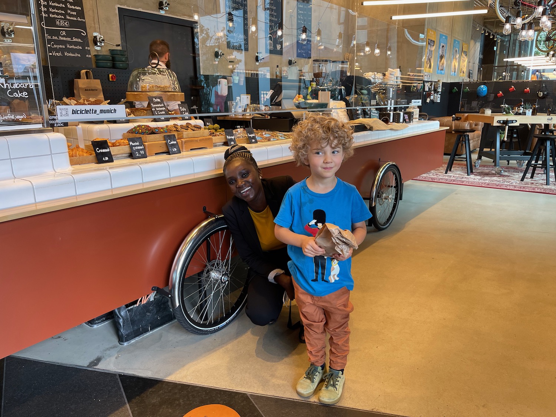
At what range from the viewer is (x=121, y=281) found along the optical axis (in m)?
1.80

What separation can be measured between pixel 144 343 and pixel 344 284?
1200mm

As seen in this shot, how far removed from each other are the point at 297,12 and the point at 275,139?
118cm

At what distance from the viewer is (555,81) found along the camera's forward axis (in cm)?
982

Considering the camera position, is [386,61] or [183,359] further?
[386,61]

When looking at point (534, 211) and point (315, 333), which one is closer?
point (315, 333)

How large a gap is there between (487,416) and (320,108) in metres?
2.78

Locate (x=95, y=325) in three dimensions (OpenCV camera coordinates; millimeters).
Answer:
(-1093, 699, 2375)

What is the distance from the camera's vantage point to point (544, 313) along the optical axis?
2484 mm

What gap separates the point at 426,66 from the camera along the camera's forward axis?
37.1 ft

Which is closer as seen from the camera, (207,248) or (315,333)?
(315,333)

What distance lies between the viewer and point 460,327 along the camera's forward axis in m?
2.34

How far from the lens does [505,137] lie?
8.95m

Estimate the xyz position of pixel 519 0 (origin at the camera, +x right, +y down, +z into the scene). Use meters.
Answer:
(4.62, -3.97, 7.58)

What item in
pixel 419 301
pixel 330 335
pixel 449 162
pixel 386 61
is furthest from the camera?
pixel 449 162

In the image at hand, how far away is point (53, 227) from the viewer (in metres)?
1.51

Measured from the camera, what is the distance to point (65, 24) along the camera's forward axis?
510 centimetres

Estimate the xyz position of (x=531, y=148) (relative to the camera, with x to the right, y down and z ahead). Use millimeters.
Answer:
(5618, -1332, 8797)

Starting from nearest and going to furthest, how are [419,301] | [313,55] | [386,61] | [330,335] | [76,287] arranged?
[76,287], [330,335], [419,301], [313,55], [386,61]

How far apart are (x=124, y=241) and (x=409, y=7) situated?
552 centimetres

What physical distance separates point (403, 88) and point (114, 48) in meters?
4.06

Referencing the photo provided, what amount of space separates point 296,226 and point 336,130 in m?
0.45

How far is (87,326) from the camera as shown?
237cm
